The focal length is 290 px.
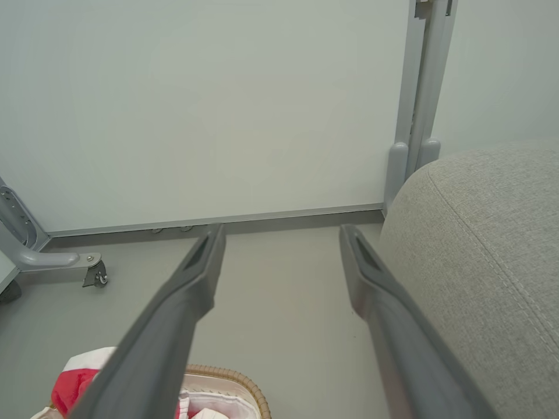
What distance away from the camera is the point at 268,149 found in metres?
0.63

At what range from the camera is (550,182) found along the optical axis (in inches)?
10.55

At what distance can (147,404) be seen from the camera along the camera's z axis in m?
0.05

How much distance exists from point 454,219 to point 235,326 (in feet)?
1.47

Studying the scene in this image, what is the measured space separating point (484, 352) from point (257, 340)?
1.341 feet

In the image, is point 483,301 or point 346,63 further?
point 346,63

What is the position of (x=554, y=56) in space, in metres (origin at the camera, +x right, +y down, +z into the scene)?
(0.511, -0.285, 0.515)

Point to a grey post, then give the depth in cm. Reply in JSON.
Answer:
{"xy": [417, 116], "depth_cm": 59.1}

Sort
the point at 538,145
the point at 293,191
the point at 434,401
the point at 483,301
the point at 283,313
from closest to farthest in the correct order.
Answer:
1. the point at 434,401
2. the point at 483,301
3. the point at 538,145
4. the point at 283,313
5. the point at 293,191

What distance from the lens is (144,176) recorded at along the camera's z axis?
0.67 m

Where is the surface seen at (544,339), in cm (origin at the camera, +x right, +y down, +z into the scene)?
(17.5, 8.6, 18.6)

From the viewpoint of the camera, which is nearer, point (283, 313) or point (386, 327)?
point (386, 327)

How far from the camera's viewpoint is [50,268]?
0.67 metres

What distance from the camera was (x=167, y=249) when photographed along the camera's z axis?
0.79 m

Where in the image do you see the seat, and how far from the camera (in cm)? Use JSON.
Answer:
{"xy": [528, 261], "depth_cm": 22.1}

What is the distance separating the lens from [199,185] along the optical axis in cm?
68.7

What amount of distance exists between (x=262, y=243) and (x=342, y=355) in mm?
341

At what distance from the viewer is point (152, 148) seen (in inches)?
24.83

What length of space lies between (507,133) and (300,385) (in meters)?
0.65
